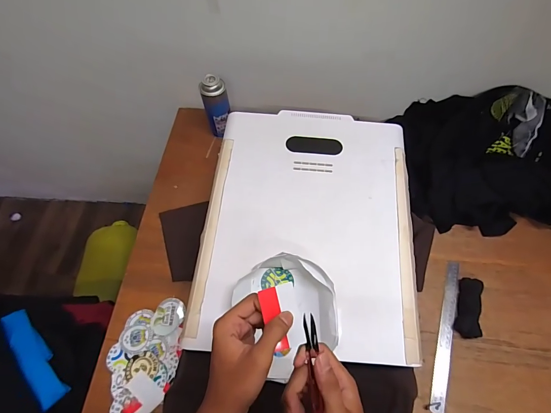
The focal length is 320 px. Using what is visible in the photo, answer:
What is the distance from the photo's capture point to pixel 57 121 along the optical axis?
5.476ft

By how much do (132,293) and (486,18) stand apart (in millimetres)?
1072

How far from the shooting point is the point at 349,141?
703 mm

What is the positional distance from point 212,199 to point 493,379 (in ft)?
2.267

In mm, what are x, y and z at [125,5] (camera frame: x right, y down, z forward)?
(-742, -1005, 1676)

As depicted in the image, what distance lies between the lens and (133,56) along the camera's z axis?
69.80 inches

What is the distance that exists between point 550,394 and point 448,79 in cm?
79.1

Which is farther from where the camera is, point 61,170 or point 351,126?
point 61,170

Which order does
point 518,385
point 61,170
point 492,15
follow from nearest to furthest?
point 518,385 < point 492,15 < point 61,170

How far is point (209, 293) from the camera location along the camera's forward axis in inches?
22.62

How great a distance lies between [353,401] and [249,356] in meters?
0.125

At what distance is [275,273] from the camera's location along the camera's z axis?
582mm

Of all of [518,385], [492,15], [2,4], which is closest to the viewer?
[518,385]

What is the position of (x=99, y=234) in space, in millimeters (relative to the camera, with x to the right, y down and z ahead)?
(-759, 123, 1466)

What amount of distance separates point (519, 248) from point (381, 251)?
17.89 inches

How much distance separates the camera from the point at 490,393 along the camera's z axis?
63.2 cm

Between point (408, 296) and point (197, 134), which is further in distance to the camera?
point (197, 134)

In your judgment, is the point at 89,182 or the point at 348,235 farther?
the point at 89,182

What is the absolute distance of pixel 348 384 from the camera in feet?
1.136

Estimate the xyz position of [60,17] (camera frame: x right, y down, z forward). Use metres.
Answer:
(-0.970, -0.858, 1.547)

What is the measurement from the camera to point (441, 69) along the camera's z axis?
0.867 m

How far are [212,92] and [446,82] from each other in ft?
2.122

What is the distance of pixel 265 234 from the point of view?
63.2 cm
